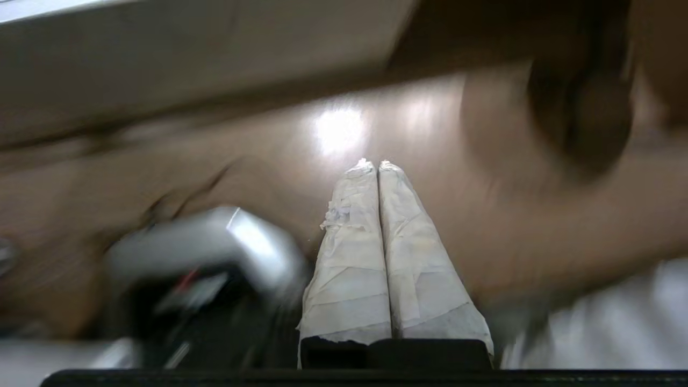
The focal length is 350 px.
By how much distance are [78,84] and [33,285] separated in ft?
2.61

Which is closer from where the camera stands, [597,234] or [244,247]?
[244,247]

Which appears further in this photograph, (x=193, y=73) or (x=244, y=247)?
(x=244, y=247)

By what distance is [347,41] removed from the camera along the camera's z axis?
608 mm

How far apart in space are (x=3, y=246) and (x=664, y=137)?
1847 mm

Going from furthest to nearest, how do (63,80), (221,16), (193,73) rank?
(193,73) > (63,80) > (221,16)

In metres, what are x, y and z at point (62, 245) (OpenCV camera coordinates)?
(-0.807, 0.145, 0.968)

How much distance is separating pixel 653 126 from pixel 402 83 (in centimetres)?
68.9

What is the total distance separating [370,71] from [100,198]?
0.82 metres

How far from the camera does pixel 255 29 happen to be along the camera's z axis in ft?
1.54

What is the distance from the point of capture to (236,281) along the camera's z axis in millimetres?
712

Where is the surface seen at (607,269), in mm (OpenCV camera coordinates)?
(720, 207, 944)

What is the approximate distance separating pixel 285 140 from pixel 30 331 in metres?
0.93

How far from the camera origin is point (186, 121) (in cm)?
93.5

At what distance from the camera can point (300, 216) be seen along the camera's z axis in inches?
38.04

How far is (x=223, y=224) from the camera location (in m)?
0.72

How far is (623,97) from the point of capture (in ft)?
3.04

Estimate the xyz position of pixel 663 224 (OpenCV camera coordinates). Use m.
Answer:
(0.866, 0.083, 0.937)

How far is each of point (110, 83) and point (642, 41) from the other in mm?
1213

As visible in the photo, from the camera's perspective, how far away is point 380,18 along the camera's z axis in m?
0.54

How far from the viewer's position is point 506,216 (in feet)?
3.15

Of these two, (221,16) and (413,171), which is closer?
(221,16)

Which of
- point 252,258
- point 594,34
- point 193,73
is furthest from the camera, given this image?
point 594,34
